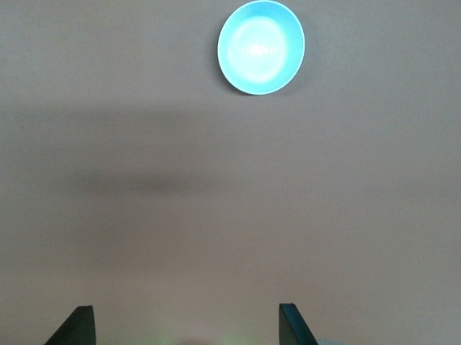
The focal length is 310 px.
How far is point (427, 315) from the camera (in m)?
0.646
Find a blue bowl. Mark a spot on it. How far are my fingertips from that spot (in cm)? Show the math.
Where the fingertips would meet: at (187, 309), depth ≈ 16.4 cm
Blue bowl: at (262, 36), depth ≈ 46.4 cm
Forward = object depth - fingertip depth = 46.4 - 16.4 = 30.0 cm
Right of the fingertips ≈ 9.3 cm
Down from the fingertips ≈ -29.6 cm
Straight-line distance = √(forward² + right² + down²) = √(30.0² + 9.3² + (-29.6)²) = 43.2 cm
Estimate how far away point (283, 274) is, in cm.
61.8
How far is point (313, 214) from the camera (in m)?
0.569
